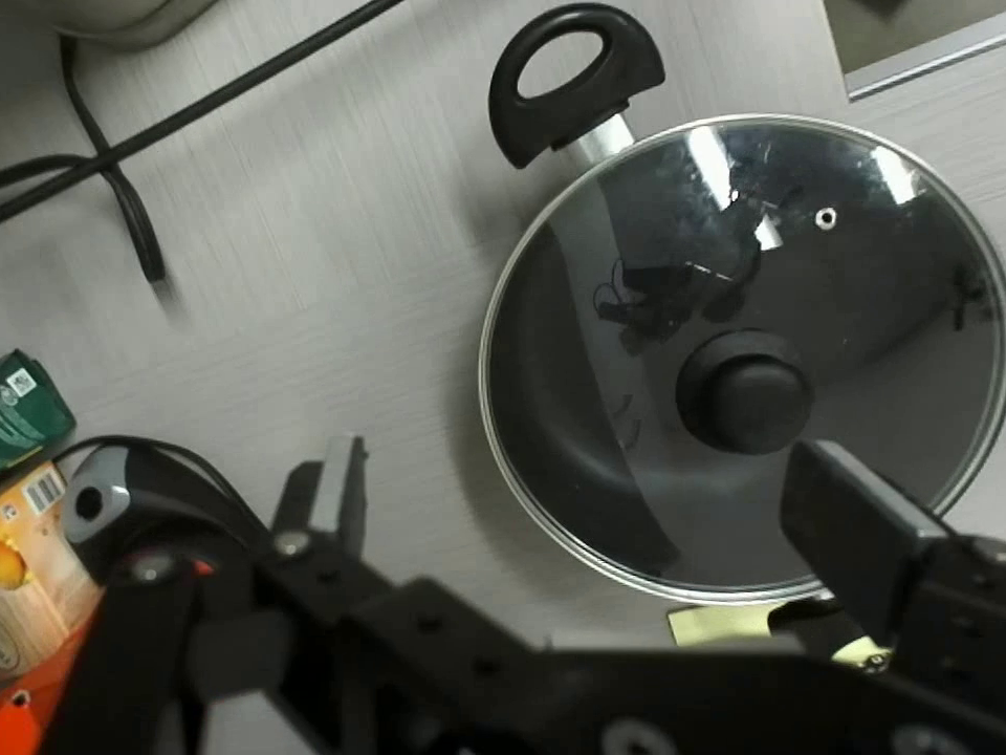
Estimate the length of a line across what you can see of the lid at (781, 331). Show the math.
Real size ≈ 25.6 cm
Opposite edges: (513, 493), (973, 216)
Size in pixels = √((973 - 513)² + (493 - 216)²) = 537 px
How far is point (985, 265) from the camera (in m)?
0.344
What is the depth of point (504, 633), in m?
0.091
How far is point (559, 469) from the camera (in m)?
0.435
